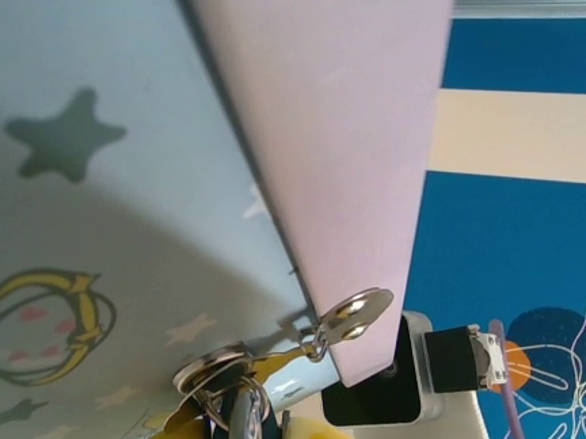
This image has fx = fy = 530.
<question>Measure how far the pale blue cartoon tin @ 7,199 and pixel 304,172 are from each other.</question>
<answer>3 cm</answer>
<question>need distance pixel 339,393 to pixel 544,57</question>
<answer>64 cm</answer>
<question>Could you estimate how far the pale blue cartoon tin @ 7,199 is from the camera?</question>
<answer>4 cm</answer>
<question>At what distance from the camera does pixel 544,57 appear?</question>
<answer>71 cm</answer>
